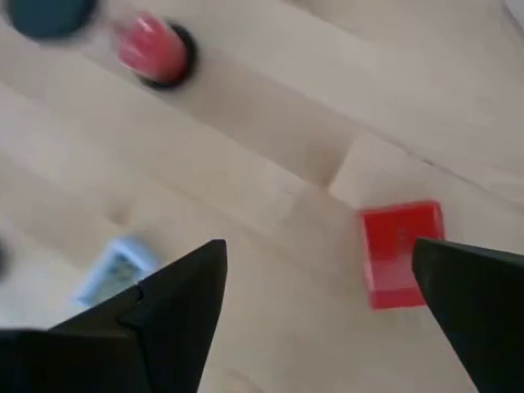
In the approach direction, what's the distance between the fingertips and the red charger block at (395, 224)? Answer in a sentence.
Only counting the approach direction, the red charger block at (395, 224) is forward of the fingertip plane by 0.094 m.
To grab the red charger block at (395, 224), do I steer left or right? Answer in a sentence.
To line up with the red charger block at (395, 224), the gripper must shift right.
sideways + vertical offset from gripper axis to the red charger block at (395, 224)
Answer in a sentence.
To line the gripper up with the red charger block at (395, 224) in its own frame, it should move 0.051 m to the right and 0.033 m down.
